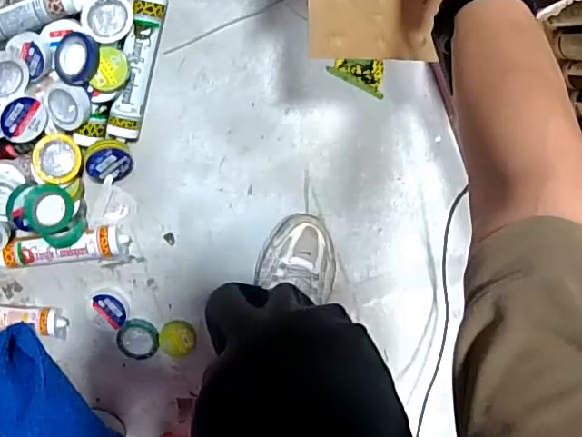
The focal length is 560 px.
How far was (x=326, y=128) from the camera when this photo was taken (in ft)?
2.647

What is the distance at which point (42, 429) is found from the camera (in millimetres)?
301

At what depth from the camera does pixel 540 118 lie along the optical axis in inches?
11.63

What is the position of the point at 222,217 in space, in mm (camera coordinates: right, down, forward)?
(-101, -1, 819)

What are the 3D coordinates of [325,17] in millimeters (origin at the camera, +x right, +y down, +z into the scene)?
(38, -200, 537)

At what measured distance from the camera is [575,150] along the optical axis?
0.292 metres

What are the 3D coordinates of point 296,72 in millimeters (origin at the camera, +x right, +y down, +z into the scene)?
(10, -205, 773)

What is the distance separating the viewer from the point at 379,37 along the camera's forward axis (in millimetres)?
553

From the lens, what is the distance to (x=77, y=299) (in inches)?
33.19

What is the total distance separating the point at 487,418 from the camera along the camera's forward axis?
0.791 feet

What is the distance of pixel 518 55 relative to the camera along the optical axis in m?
0.329

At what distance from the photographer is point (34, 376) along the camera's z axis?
30.5cm
